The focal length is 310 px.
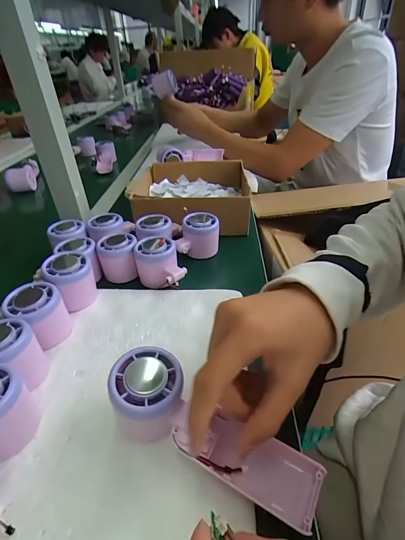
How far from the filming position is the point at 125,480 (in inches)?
8.86

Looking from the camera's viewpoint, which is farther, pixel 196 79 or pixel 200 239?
pixel 196 79

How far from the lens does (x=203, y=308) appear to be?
0.374 metres

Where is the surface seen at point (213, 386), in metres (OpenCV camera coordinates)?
(0.007, 0.072, 0.190)

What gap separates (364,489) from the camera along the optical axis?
286 millimetres

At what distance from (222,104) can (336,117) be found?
1.857 feet

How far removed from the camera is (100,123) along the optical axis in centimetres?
129.9

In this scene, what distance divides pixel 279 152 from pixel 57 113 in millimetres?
495

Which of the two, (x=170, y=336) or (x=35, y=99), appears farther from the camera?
(x=35, y=99)

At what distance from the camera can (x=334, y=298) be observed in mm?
238

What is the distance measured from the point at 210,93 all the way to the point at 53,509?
4.146ft

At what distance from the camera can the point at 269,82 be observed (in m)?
1.547

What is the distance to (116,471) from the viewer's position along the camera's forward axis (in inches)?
9.02

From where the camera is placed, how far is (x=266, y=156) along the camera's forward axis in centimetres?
75.3

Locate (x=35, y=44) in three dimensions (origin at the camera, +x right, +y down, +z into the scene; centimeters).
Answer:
(-21.7, -29.2, 40.1)

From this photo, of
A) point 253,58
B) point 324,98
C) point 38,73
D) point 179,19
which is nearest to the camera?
point 38,73

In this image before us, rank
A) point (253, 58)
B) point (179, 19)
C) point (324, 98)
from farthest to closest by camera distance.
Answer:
point (179, 19) → point (253, 58) → point (324, 98)

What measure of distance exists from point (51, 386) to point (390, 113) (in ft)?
2.854

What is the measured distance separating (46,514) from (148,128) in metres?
1.427

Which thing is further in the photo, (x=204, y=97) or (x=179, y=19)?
(x=179, y=19)

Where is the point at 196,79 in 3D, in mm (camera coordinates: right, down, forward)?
(-24, -707, 1147)

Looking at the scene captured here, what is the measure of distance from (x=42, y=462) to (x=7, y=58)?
45.3cm

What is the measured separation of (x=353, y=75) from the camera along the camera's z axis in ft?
2.091
